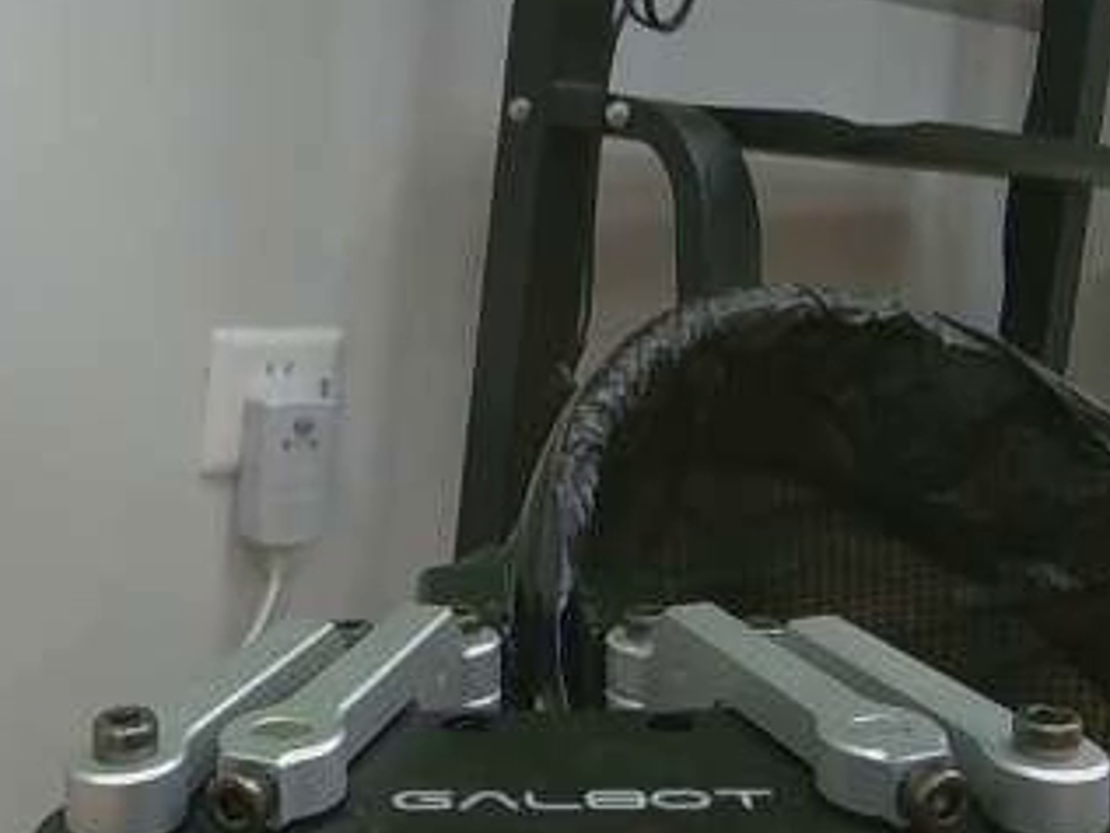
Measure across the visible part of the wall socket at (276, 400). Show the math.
Real size ≈ 8.1 cm
Opposite edges: (208, 400), (341, 400)
Size in the image = 341 − 208 = 133 px
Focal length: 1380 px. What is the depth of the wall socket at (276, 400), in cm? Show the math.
Depth = focal length × real size / size in the image = 1380 × 8.1 / 133 = 84.0 cm
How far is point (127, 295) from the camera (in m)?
0.753
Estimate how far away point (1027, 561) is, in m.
0.307
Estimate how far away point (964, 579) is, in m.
0.311
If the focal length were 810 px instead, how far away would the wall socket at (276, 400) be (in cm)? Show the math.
Depth = focal length × real size / size in the image = 810 × 8.1 / 133 = 49.3 cm
